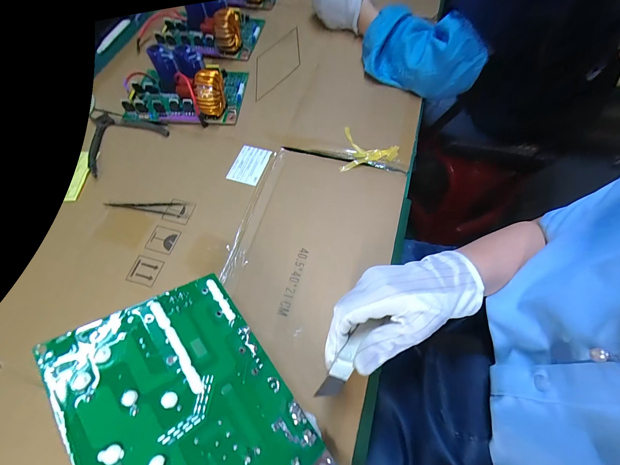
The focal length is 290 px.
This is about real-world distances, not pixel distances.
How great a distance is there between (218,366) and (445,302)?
200mm

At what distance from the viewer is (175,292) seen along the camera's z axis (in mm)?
260

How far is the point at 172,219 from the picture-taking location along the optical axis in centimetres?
40.8

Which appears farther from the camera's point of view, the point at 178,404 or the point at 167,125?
the point at 167,125

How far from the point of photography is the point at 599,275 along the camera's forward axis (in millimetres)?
239

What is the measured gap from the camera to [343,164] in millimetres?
437

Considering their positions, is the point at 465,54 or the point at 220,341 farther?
the point at 465,54

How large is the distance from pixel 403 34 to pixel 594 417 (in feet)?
1.729

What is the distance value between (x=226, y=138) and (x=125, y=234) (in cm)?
21.1

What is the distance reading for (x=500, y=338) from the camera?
0.318 metres

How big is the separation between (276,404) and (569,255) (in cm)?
29.9

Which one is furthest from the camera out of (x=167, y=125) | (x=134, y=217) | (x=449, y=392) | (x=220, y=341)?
(x=167, y=125)

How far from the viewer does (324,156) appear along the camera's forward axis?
45.0 cm

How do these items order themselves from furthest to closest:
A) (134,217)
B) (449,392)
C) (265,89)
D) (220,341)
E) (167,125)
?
(265,89), (167,125), (134,217), (449,392), (220,341)

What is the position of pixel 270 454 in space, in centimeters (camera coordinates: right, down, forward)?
(-3.0, 16.6, 21.6)

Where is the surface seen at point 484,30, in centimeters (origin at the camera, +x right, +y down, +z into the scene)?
(24.7, -28.6, 40.9)

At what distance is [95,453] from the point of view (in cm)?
18.0

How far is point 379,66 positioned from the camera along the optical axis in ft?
1.703

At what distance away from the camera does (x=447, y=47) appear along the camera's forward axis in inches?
16.67

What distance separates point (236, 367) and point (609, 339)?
0.899 ft

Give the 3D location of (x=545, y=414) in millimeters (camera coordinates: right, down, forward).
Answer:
(193, 150, 238)

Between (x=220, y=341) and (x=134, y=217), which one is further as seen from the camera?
(x=134, y=217)

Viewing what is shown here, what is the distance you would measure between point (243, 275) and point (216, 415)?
177 mm
